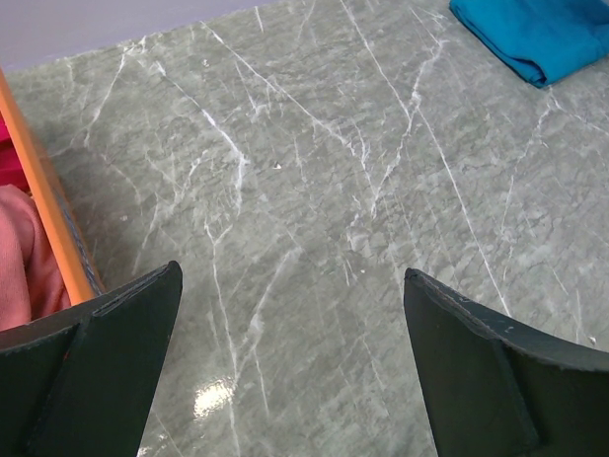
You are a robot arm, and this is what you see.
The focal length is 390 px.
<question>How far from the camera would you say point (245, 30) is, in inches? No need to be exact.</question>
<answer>Approx. 23 in</answer>
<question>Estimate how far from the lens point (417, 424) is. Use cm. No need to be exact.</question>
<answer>Approx. 34 cm</answer>
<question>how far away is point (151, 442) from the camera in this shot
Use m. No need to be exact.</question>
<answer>Approx. 0.31 m</answer>
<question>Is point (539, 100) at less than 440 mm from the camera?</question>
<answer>No</answer>
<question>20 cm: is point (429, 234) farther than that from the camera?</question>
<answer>Yes</answer>
